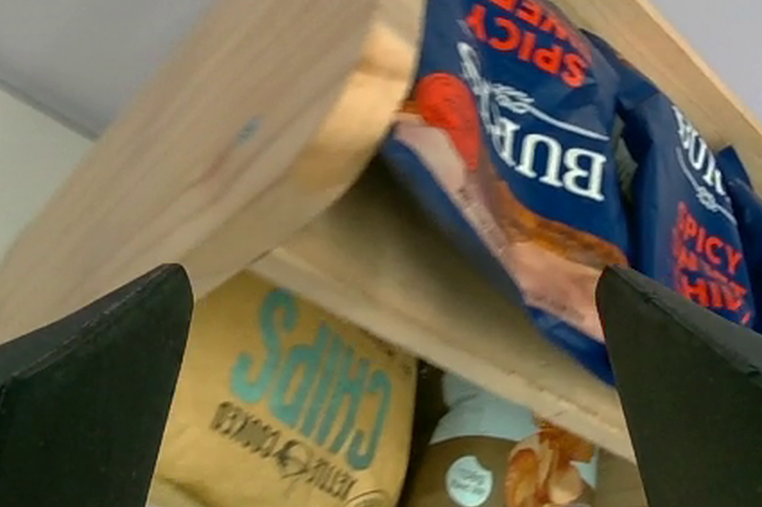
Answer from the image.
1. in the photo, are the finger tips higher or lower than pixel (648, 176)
lower
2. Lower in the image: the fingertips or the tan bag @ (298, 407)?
the tan bag @ (298, 407)
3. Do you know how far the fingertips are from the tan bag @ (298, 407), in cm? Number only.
20.7
